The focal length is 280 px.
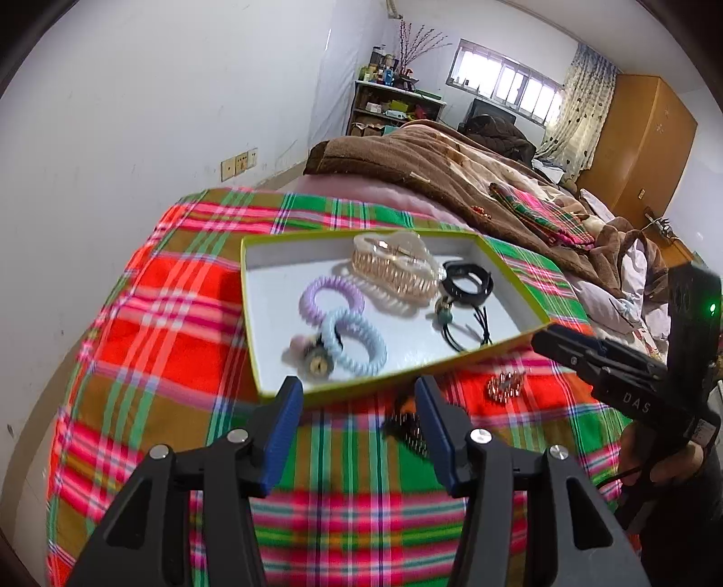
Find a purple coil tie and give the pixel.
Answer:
[332,300]

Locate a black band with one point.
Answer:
[468,282]

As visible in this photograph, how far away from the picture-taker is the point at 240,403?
6.40 inches

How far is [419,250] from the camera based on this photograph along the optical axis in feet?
0.83

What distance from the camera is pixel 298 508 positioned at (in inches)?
4.98

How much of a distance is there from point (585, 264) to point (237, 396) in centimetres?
85.1

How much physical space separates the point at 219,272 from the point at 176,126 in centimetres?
79.8

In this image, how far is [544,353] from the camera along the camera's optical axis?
166 mm

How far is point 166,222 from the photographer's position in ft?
0.89

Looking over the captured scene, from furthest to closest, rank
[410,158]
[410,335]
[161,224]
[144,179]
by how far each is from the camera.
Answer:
[144,179] → [410,158] → [161,224] → [410,335]

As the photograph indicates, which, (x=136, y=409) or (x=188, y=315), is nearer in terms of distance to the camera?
(x=136, y=409)

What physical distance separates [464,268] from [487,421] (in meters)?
0.17

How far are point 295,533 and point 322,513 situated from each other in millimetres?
21

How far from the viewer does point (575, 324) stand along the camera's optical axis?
0.996 ft

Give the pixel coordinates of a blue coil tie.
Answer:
(357,346)

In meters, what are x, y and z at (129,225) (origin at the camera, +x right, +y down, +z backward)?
(-0.696, -0.261, -0.605)

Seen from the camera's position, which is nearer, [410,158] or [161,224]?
[161,224]

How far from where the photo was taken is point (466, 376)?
0.21m

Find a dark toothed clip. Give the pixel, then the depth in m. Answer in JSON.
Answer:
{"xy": [407, 429], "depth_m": 0.168}

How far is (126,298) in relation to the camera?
186 millimetres

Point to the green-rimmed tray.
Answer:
(253,325)

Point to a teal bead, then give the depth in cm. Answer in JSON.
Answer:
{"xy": [445, 318], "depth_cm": 23.7}

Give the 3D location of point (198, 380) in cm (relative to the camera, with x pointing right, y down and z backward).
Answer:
(-10.8, 4.8, -16.2)
